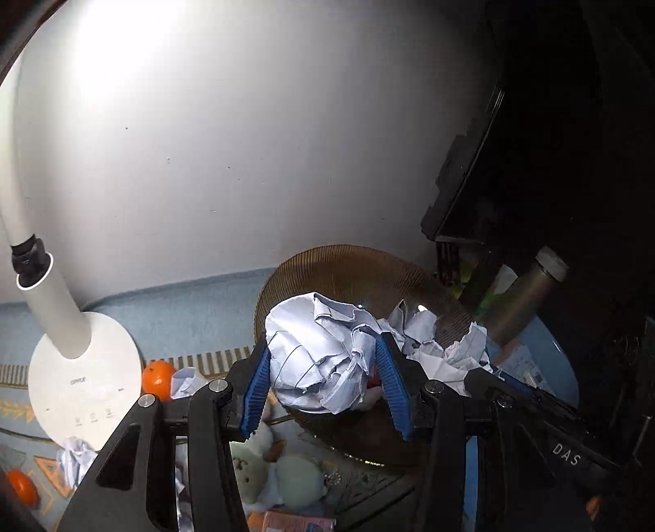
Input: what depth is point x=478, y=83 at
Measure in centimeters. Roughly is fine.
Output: ~22 centimeters
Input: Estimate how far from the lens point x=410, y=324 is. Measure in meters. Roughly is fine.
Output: ~0.28 meters
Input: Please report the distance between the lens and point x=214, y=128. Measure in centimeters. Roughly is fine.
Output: ~17 centimeters
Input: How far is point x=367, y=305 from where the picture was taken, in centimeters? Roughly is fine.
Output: ~34 centimeters
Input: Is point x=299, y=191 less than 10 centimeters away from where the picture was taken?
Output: No
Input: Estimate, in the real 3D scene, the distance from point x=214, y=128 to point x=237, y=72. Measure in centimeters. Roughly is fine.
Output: ~5 centimeters
